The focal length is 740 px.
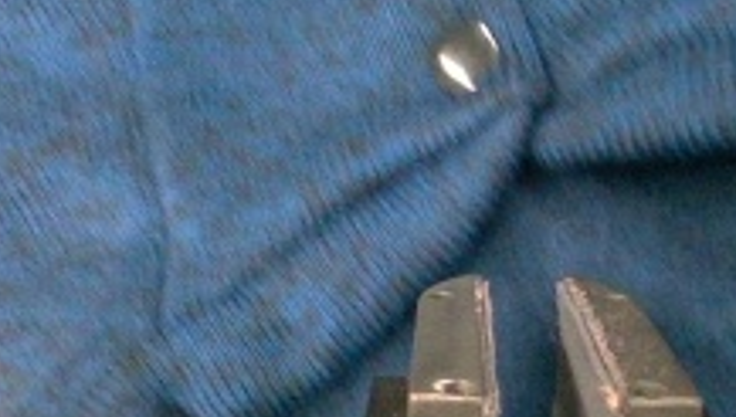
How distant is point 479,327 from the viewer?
0.271 feet

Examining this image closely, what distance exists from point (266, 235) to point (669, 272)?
5.5 cm

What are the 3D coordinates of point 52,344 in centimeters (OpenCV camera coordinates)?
(-4.8, 2.1, 11.6)

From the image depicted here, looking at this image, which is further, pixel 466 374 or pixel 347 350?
pixel 347 350

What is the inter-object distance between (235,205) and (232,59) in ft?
0.096

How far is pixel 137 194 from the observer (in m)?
0.124

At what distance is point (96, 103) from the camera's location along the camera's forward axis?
13.6 centimetres

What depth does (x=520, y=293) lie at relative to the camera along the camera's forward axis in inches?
3.77

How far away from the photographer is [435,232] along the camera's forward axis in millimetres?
99

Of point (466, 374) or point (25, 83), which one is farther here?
point (25, 83)

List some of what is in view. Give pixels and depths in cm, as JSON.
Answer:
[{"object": "small button", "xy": [466, 52], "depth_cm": 11.2}]

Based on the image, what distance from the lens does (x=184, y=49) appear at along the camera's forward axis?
0.439ft

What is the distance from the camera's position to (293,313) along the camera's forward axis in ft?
0.331

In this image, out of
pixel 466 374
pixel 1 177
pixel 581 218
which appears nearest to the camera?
pixel 466 374

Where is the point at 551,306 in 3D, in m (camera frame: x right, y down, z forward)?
(0.024, 0.013, 0.094)

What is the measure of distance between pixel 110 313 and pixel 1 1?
74mm

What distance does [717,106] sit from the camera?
9.2 centimetres
